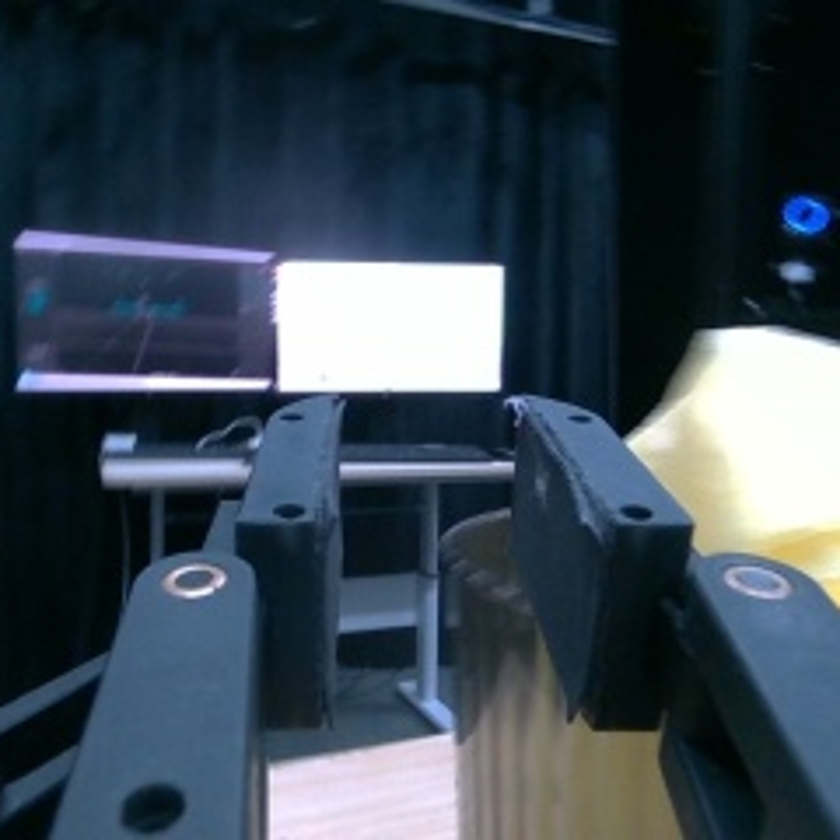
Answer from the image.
Query: So how long's the monitor at (386, 323)? Answer in m.
Result: The estimate for the length of the monitor at (386, 323) is 0.58 meters.
Query: Check whether the width of the monitor at (386, 323) is under 0.6 meters. Write 1 for yes and 0 for no.
Result: 1
Query: distance from camera to the monitor at (386, 323)? Answer in m.
Result: The depth of the monitor at (386, 323) is 1.95 meters.
